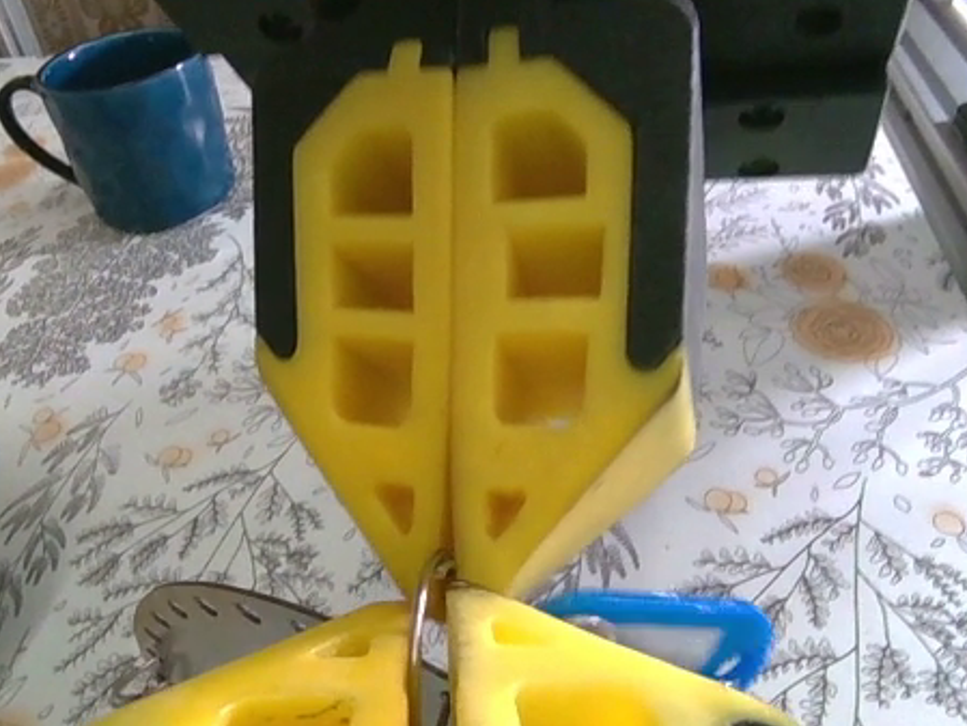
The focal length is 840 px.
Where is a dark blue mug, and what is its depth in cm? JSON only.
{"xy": [134, 104], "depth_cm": 41.3}
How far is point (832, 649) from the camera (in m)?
0.24
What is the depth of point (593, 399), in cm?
8.9
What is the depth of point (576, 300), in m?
0.09
